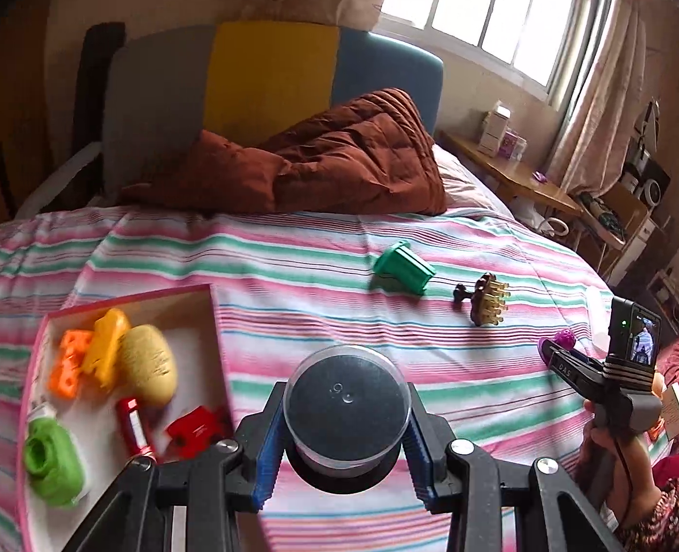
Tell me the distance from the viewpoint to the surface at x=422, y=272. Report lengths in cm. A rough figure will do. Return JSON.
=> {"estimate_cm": 33}
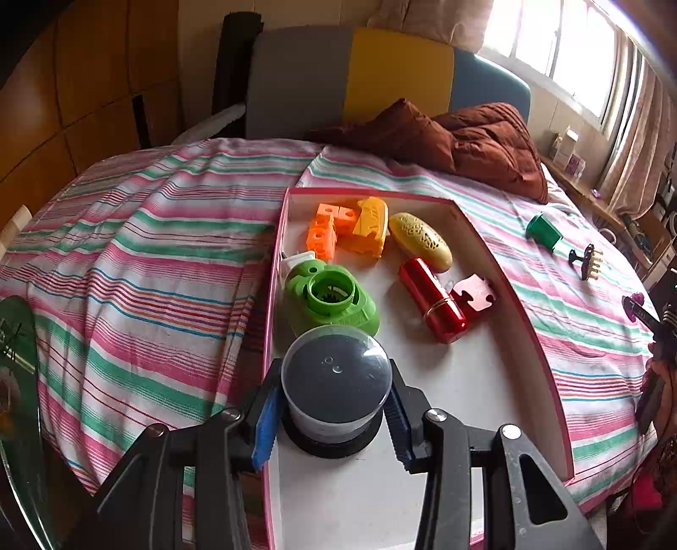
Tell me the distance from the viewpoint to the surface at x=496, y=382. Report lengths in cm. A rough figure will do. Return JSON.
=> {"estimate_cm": 16}
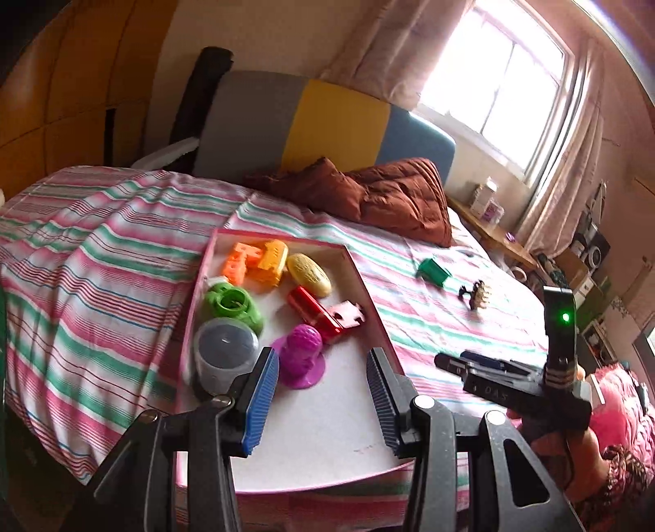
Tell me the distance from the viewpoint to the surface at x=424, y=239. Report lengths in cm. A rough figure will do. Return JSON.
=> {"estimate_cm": 59}
